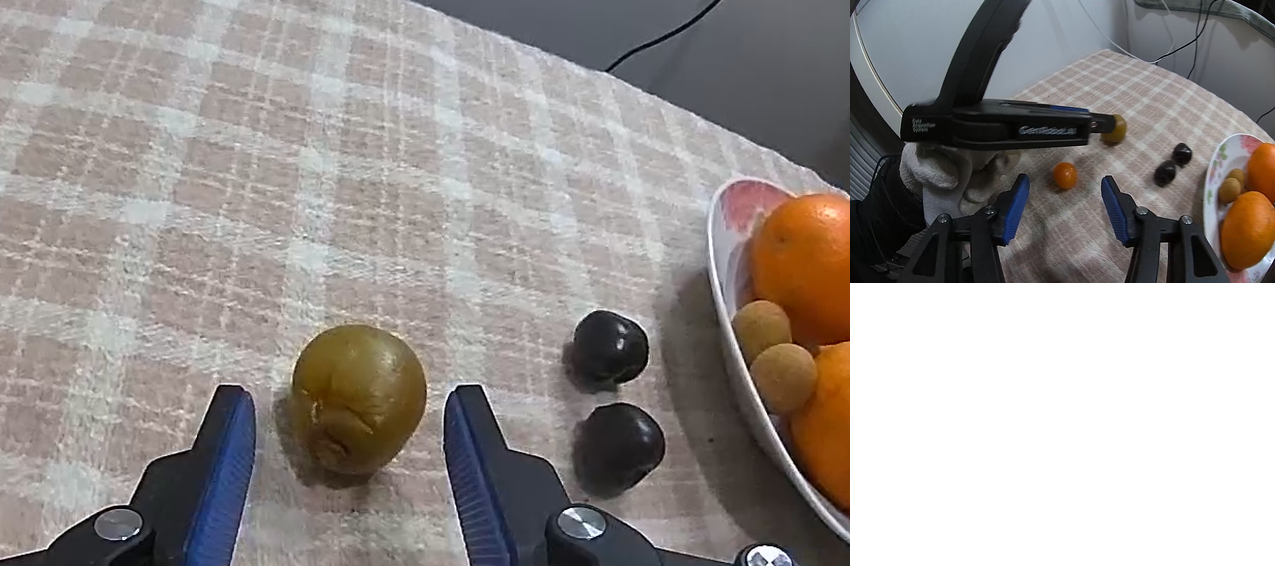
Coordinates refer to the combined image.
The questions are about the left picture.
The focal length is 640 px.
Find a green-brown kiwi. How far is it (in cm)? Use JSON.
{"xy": [357, 411], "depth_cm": 13.4}
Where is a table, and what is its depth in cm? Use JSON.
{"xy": [0, 171], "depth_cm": 16.1}
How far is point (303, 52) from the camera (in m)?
0.24
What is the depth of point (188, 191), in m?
0.18
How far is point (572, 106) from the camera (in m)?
0.29
